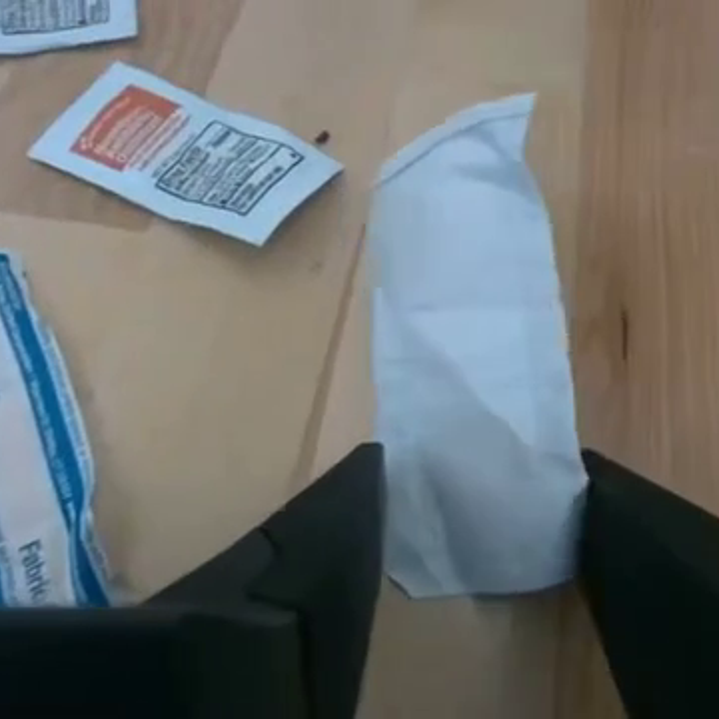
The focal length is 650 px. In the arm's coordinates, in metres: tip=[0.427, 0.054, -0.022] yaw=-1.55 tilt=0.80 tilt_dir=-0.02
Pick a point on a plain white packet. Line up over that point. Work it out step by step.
Plain white packet: at (464, 340)
Going straight down, the gripper lands at: (478, 474)
Offset right in the picture ≈ -0.003 m
Offset up in the picture ≈ 0.021 m
Picture right, in the arm's axes = (cos(yaw), sin(yaw)) = (cos(-1.55), sin(-1.55)) = (0.021, -1.000)
Picture up, in the arm's axes = (-sin(yaw), cos(yaw)) = (1.000, 0.021)
Move = offset right × picture right + offset up × picture up = -0.003 × (0.021, -1.000) + 0.021 × (1.000, 0.021) = (0.021, 0.003) m
New position = tip + move = (0.427, 0.054) + (0.021, 0.003) = (0.448, 0.057) m
Length of the move = √(0.021² + 0.003²) = 0.021 m
Lined up to begin with (within 0.02 m)? 0.021 ≥ 0.02, so no
